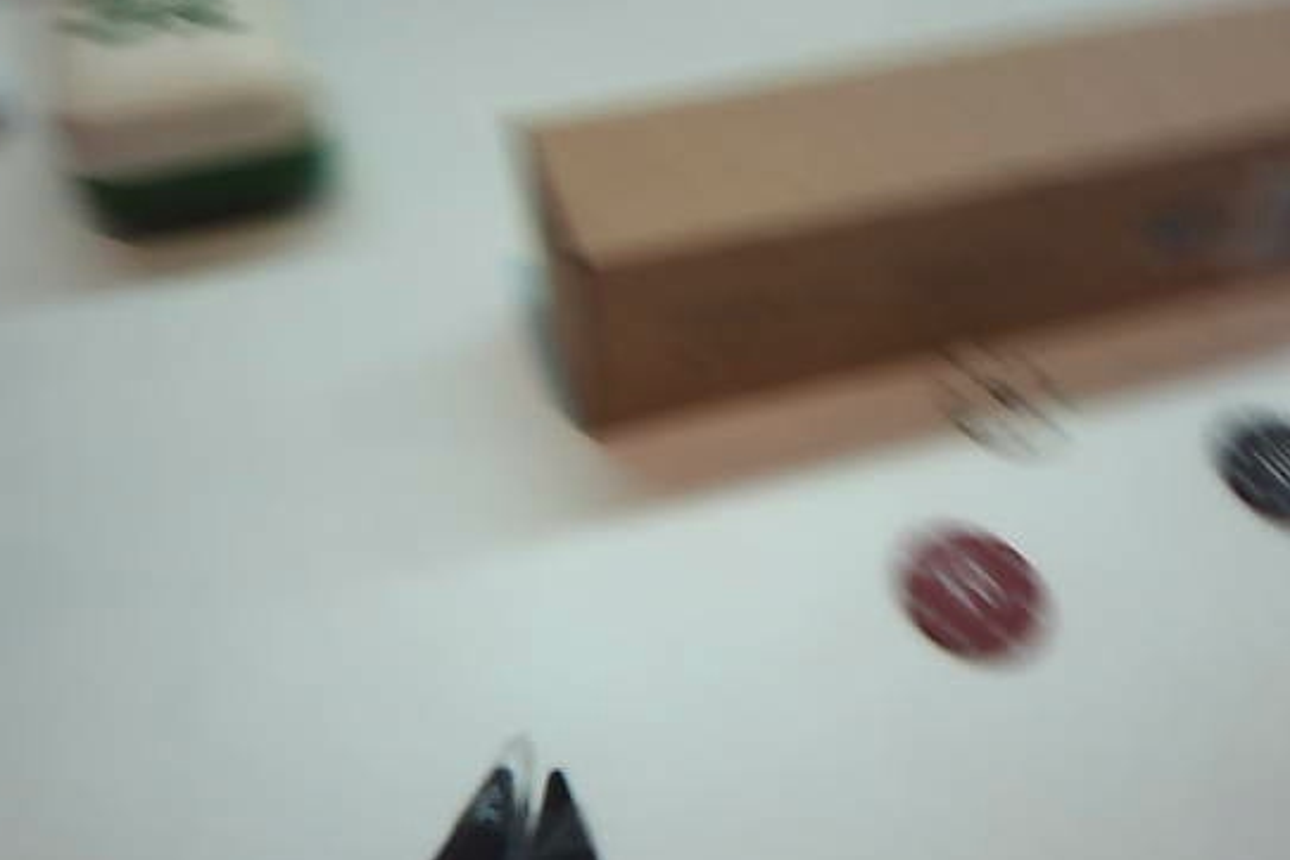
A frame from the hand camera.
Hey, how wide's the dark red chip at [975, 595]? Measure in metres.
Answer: Maybe 0.040 metres.
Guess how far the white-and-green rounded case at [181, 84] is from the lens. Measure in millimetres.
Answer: Estimated at 347 millimetres.
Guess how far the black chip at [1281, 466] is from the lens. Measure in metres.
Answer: The camera is 0.321 metres from the black chip at [1281, 466].
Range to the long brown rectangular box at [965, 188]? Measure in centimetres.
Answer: Approximately 29.9 centimetres.
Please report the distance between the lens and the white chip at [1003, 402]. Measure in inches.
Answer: The depth is 13.3 inches.
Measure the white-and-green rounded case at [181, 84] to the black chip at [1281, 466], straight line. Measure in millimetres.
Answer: About 358 millimetres.
